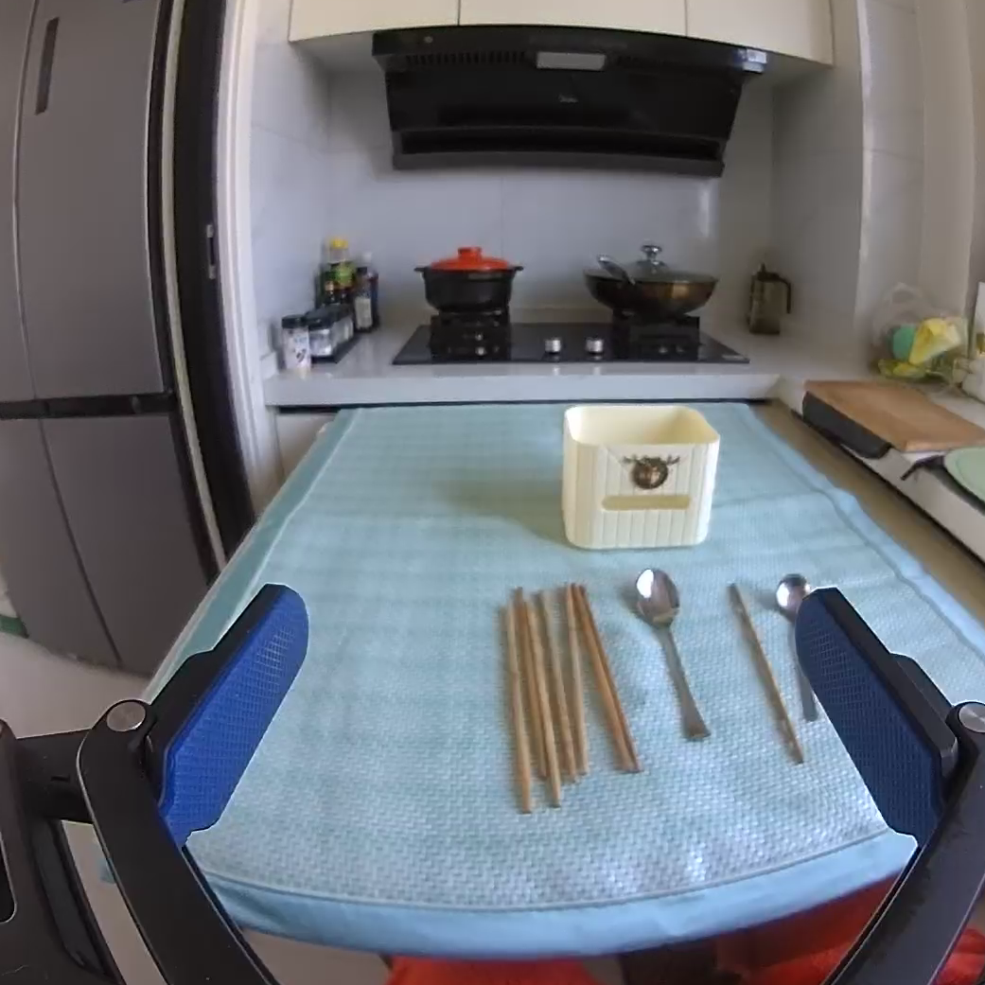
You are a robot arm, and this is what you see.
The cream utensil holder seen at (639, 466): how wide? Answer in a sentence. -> The cream utensil holder seen at (639, 466) is roughly 0.159 m across.
